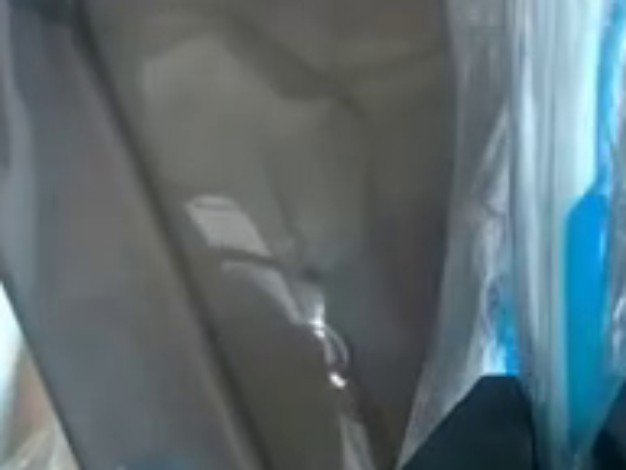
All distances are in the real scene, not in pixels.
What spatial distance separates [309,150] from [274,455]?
52 mm

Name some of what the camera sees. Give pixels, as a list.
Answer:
- wrapped toothbrush (562, 163)

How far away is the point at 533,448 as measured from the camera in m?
0.090

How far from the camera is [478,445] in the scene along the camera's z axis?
86 mm

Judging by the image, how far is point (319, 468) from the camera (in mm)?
181

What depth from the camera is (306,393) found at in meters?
0.181

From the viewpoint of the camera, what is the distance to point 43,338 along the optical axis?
0.182 meters

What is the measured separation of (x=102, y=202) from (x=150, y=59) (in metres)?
0.026

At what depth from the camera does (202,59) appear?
0.609ft

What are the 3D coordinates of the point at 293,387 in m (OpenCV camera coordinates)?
(-0.003, 0.026, 0.182)

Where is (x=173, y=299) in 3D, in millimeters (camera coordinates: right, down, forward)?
(-23, 11, 184)

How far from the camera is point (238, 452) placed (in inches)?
7.16

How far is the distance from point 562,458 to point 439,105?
9.7 centimetres

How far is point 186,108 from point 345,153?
0.092 ft

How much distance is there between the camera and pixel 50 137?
0.185 m
